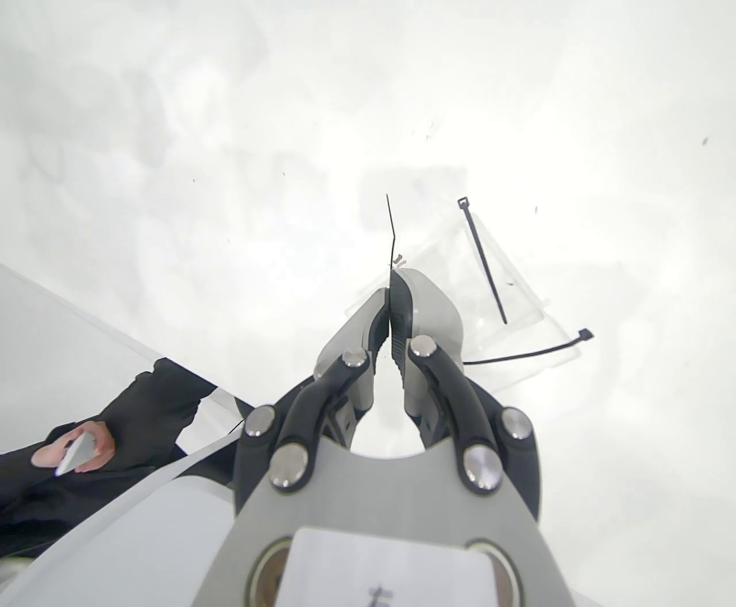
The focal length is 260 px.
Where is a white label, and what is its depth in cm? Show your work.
Position in the image: (330, 568)
Endpoints: (286, 567), (491, 567)
Size in pixels = 491 − 286 = 205 px
Actual size ≈ 3.5 cm
Distance from the camera = focal length × actual size ÷ size in pixels = 260 × 3.5 ÷ 205 = 4.4 cm
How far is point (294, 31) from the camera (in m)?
0.15
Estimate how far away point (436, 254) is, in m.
0.17
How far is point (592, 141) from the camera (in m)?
0.13
